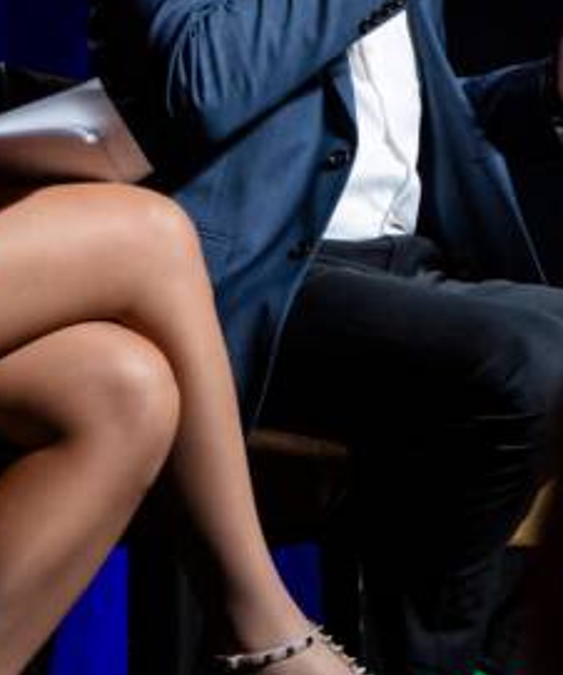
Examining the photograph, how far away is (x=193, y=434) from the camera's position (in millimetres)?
4057

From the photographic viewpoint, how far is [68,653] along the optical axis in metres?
6.87

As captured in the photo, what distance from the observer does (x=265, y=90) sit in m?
4.55

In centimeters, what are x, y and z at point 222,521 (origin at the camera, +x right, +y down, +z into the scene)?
(-5, 14, 408)

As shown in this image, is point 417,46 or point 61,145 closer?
point 61,145

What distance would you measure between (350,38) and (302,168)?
0.18 m

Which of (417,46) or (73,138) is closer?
(73,138)

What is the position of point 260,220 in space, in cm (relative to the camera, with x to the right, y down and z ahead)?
(-2, -10, 465)

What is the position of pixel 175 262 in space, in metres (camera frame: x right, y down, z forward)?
(-0.08, -0.06, 4.01)

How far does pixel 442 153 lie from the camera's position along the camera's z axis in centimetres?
512

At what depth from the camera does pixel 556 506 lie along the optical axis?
1.30 m

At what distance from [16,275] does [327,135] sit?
91cm

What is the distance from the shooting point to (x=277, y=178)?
15.4ft

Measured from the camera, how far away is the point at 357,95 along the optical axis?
16.5 feet

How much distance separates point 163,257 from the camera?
3996mm

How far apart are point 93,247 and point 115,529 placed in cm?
23

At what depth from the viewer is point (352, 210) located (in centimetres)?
497

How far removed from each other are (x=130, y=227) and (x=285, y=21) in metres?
0.63

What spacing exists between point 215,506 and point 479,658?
95cm

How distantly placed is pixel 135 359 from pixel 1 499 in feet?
0.49
